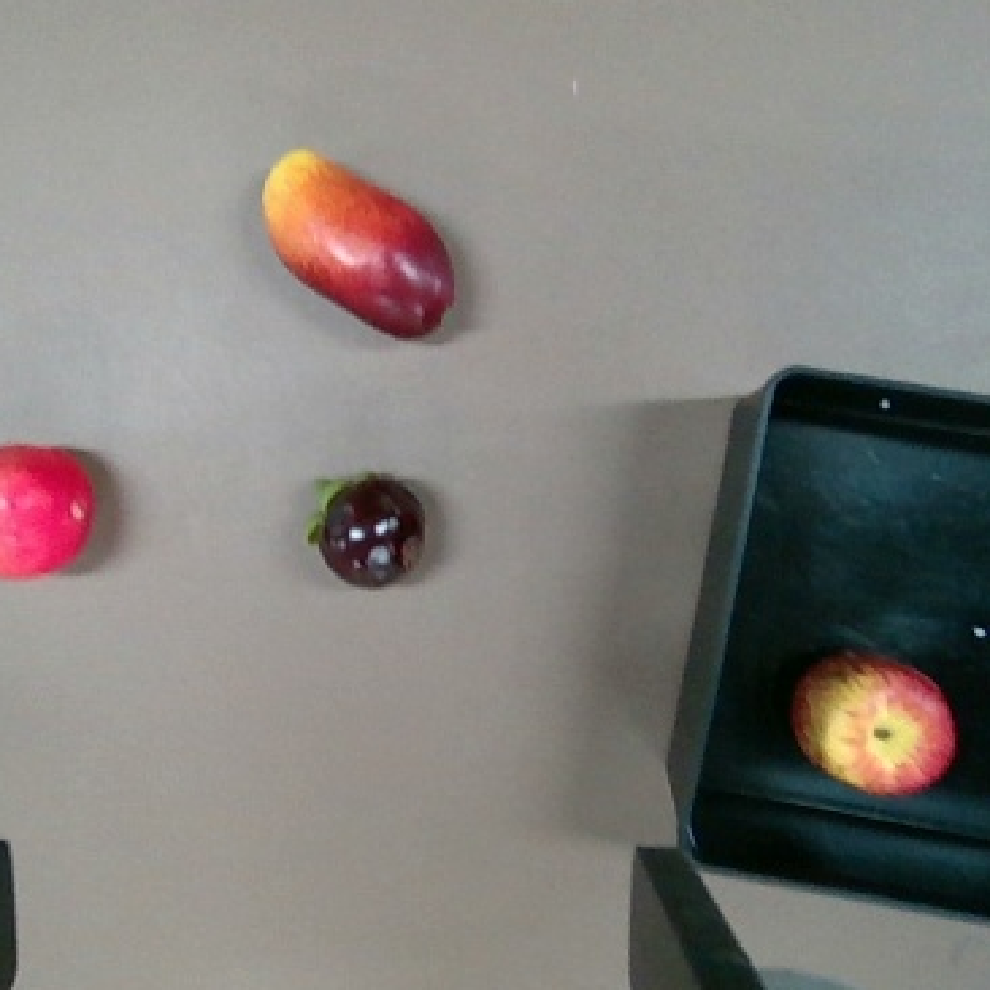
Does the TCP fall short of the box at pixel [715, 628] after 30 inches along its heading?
No.

